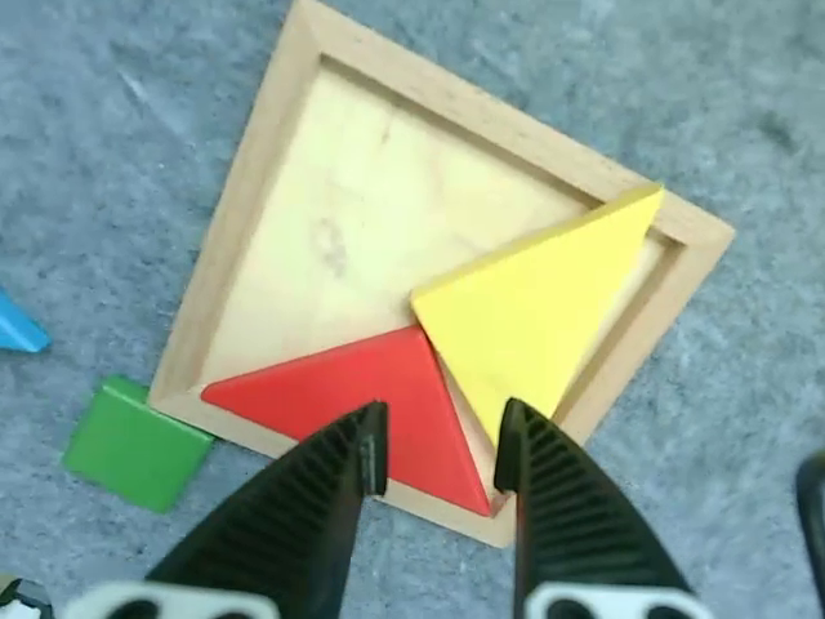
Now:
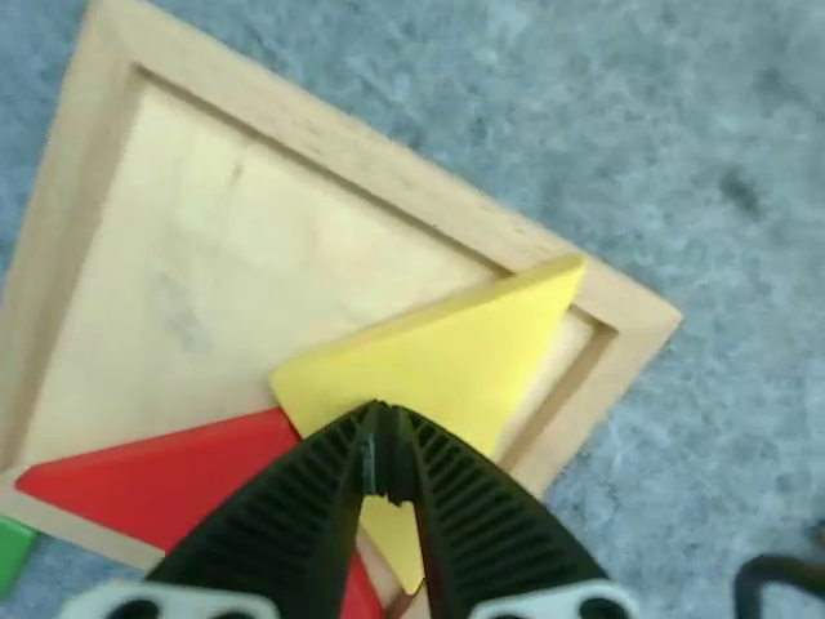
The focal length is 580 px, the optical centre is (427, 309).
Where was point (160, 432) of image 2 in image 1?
[314, 350]
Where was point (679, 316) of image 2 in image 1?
[733, 233]
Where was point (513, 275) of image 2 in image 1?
[603, 204]
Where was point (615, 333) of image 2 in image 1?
[683, 247]
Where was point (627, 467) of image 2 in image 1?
[691, 367]
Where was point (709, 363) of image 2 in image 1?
[755, 273]
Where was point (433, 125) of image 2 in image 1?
[537, 91]
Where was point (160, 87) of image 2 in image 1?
[331, 69]
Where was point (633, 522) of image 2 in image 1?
[696, 416]
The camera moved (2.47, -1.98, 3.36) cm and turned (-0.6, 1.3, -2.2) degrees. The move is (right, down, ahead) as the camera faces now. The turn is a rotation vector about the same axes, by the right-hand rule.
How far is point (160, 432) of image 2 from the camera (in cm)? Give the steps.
Same point in image 1: (314, 350)
Lens distortion: small
With the camera's turn undone = (314, 350) rotated by (0.6, -1.3, 2.2) degrees = (299, 339)
Disparity in x = 299 − 160 = 139 px
Pixels from centre = 299 − 427 = -128 px
Depth = (focal length × move right − pixels from centre × move ahead) / disparity = (580 × 2.47 − (-128) × 3.36) / 139 = (1432.6 − (-430.08)) / 139 = 1862.68 / 139 = 13.4 cm
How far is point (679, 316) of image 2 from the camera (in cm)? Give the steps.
Same point in image 1: (733, 233)
Lens distortion: small
With the camera's turn undone = (733, 233) rotated by (0.6, -1.3, 2.2) degrees = (720, 239)
Disparity in y = 239 − 316 = -77 px
Pixels from centre = 239 − 309 = -70 px
Depth = (focal length × move down − pixels from centre × move ahead) / disparity = (580 × (-1.98) − (-70) × 3.36) / (-77) = (-1148.4 − (-235.2)) / (-77) = -913.2 / (-77) = 11.9 cm
